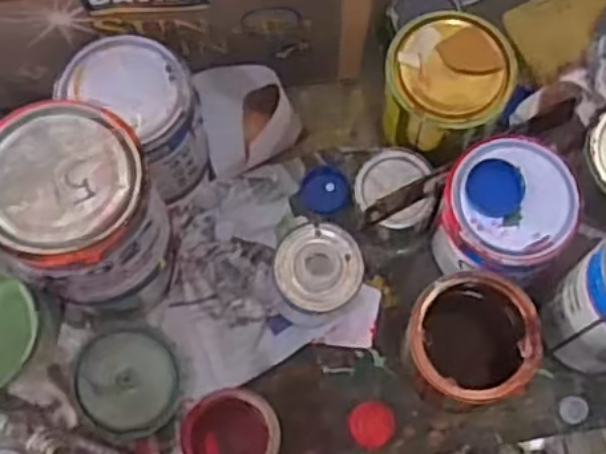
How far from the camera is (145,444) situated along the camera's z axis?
675mm

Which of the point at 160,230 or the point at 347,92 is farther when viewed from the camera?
the point at 347,92

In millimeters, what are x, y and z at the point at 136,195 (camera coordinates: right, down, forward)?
(-101, -20, 497)

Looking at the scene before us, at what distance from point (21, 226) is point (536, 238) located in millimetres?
356

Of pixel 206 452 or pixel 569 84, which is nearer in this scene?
pixel 206 452

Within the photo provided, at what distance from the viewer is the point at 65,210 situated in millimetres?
492

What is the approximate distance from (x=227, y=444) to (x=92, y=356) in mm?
131

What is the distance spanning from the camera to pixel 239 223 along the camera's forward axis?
0.728m

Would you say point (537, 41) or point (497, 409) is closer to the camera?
point (497, 409)

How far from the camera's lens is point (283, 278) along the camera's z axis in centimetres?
64.4

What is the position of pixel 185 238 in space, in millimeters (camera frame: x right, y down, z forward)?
(-103, 9, 725)

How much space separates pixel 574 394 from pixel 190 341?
1.087 ft

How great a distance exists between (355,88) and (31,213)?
388mm

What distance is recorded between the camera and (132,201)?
49.5 centimetres

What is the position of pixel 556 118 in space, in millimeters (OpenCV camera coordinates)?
(246, -105, 759)

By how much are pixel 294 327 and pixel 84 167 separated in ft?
0.868

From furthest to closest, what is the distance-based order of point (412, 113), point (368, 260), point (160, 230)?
point (368, 260)
point (412, 113)
point (160, 230)

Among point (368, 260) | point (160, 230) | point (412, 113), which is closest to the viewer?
point (160, 230)

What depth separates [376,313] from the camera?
71.7 centimetres

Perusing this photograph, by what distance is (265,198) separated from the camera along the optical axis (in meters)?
0.726

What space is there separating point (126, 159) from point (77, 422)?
0.886 ft

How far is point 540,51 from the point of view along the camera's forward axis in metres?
0.783

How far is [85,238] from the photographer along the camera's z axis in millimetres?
486
